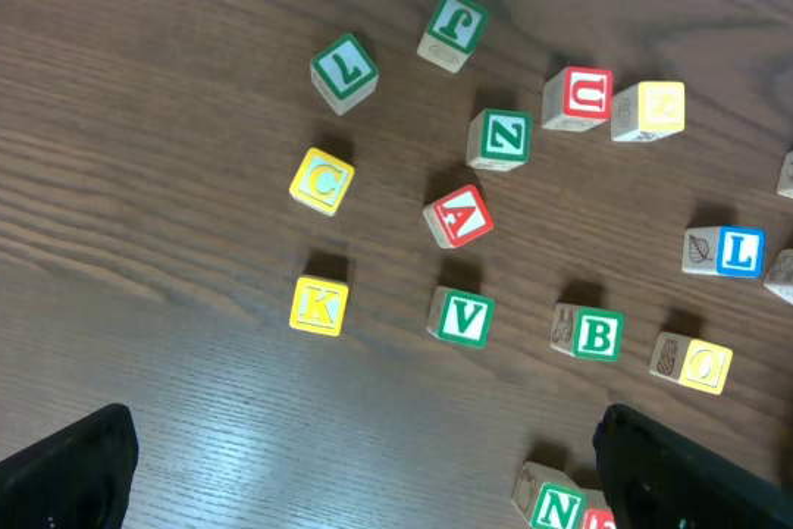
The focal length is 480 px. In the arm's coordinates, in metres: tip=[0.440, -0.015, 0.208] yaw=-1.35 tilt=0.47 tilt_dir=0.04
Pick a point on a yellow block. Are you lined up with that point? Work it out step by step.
Yellow block: pixel (323, 175)
Spot straight below the gripper: (330, 325)
Gap right in the picture ≈ -0.005 m
Gap up in the picture ≈ 0.087 m
Picture right, in the arm's axes = (cos(yaw), sin(yaw)) = (cos(-1.35), sin(-1.35)) = (0.219, -0.976)
Picture up, in the arm's axes = (-sin(yaw), cos(yaw)) = (0.976, 0.219)
Move = gap right * picture right + gap up * picture up = -0.005 * (0.219, -0.976) + 0.087 * (0.976, 0.219) = (0.084, 0.024) m
New position = tip + move = (0.440, -0.015) + (0.084, 0.024) = (0.524, 0.009) m
Distance to move = sqrt(0.084^2 + 0.024^2) = 0.087 m
Lined up (within 0.02 m)? 0.087 >= 0.02, so no
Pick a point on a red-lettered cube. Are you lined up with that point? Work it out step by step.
Red-lettered cube: pixel (579, 90)
Spot straight below the gripper: (330, 325)
Gap right in the picture ≈ 0.148 m
Gap up in the picture ≈ 0.142 m
Picture right, in the arm's axes = (cos(yaw), sin(yaw)) = (cos(-1.35), sin(-1.35)) = (0.219, -0.976)
Picture up, in the arm's axes = (-sin(yaw), cos(yaw)) = (0.976, 0.219)
Move = gap right * picture right + gap up * picture up = 0.148 * (0.219, -0.976) + 0.142 * (0.976, 0.219) = (0.171, -0.113) m
New position = tip + move = (0.440, -0.015) + (0.171, -0.113) = (0.611, -0.128) m
Distance to move = sqrt(0.171^2 + (-0.113)^2) = 0.205 m
Lined up (within 0.02 m)? 0.205 >= 0.02, so no
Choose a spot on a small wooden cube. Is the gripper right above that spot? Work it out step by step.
Small wooden cube: pixel (344, 71)
Spot straight below the gripper: (330, 325)
Gap right in the picture ≈ 0.005 m
Gap up in the picture ≈ 0.147 m
Picture right, in the arm's axes = (cos(yaw), sin(yaw)) = (cos(-1.35), sin(-1.35)) = (0.219, -0.976)
Picture up, in the arm's axes = (-sin(yaw), cos(yaw)) = (0.976, 0.219)
Move = gap right * picture right + gap up * picture up = 0.005 * (0.219, -0.976) + 0.147 * (0.976, 0.219) = (0.145, 0.027) m
New position = tip + move = (0.440, -0.015) + (0.145, 0.027) = (0.585, 0.012) m
Distance to move = sqrt(0.145^2 + 0.027^2) = 0.147 m
Lined up (within 0.02 m)? 0.147 >= 0.02, so no
